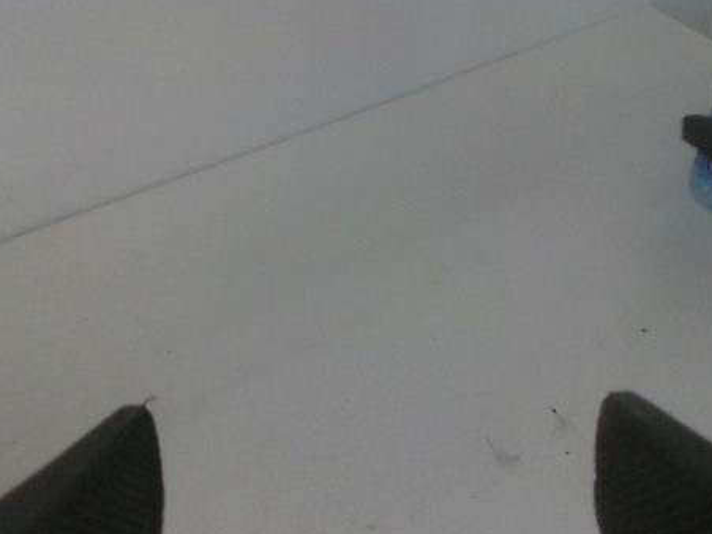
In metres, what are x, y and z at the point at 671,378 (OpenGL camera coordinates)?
(0.221, -0.078, -0.504)

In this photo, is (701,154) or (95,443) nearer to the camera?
(95,443)

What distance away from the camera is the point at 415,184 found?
670 millimetres

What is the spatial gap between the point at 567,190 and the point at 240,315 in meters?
0.318

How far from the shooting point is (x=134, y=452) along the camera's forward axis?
106 mm

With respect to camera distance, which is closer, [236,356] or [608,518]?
[608,518]

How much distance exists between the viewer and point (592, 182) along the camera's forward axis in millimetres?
661

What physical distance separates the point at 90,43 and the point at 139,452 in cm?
49.8

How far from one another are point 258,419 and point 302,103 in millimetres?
320

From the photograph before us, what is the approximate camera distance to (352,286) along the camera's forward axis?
23.01 inches

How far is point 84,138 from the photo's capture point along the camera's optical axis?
583 millimetres

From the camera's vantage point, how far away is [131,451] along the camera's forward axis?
105mm

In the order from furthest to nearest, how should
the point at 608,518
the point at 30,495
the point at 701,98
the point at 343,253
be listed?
the point at 701,98 → the point at 343,253 → the point at 608,518 → the point at 30,495

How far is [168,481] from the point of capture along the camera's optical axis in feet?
1.510

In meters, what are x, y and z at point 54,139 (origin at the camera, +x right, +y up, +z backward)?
(-0.239, 0.101, -0.570)

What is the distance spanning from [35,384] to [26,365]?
0.80 inches

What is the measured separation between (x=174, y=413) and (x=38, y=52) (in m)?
0.277

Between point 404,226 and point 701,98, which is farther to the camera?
point 701,98

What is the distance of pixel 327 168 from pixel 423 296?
18.2 cm

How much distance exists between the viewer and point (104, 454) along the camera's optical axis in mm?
97

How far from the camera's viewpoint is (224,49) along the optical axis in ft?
1.959

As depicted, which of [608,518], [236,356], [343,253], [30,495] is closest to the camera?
[30,495]

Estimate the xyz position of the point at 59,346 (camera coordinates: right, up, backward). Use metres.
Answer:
(-0.223, -0.060, -0.539)
